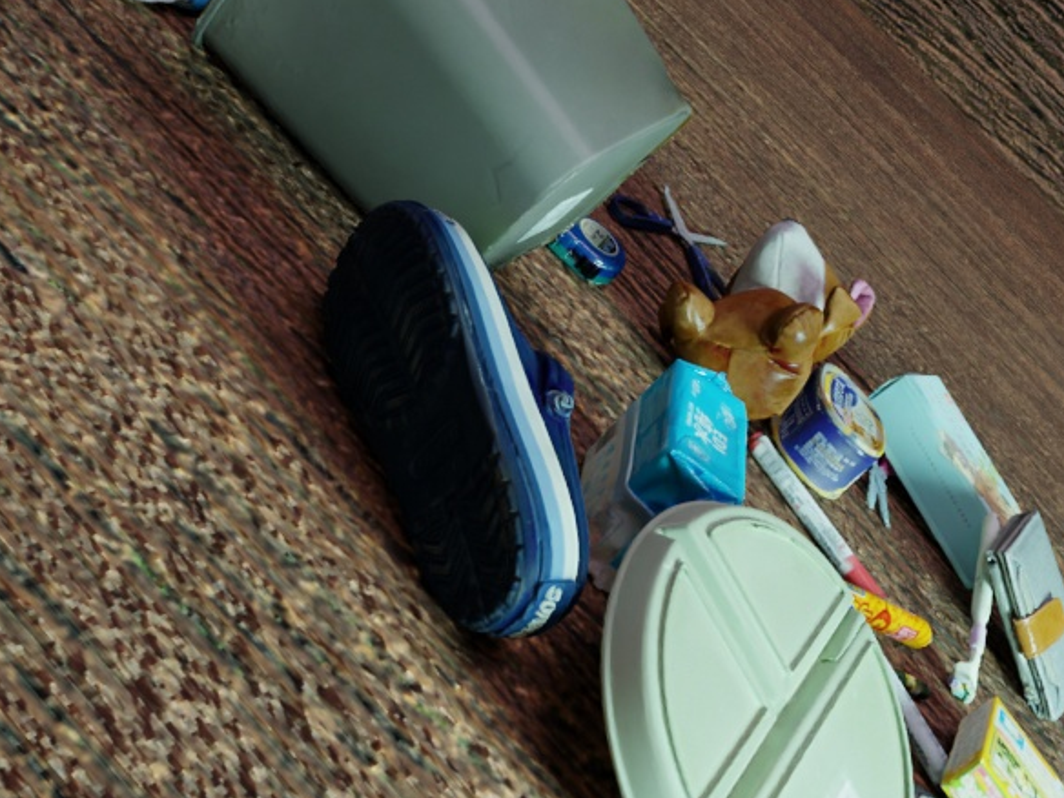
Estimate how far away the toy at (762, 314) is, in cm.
120.1
